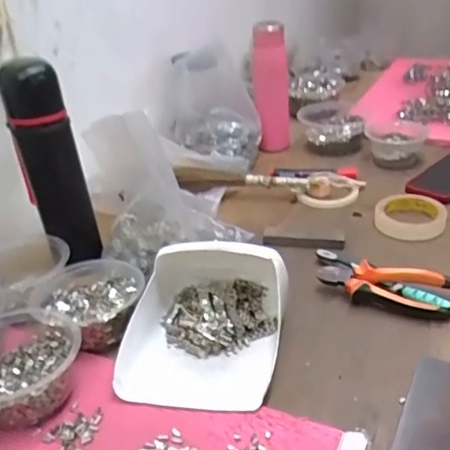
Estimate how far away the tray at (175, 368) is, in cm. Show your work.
Endpoints: (120, 344), (279, 343)
True size ≈ 16.2 cm
Apparent size = √((279 − 120)² + (344 − 343)²) = 159 px
Focal length ≈ 540 px
Distance = focal length × true size ÷ apparent size = 540 × 16.2 ÷ 159 = 55.0 cm
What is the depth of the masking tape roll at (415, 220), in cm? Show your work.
Endpoints: (374, 214), (446, 221)
True size ≈ 10.6 cm
Apparent size = √((446 − 374)² + (221 − 214)²) = 72 px
Distance = focal length × true size ÷ apparent size = 540 × 10.6 ÷ 72 = 79.5 cm
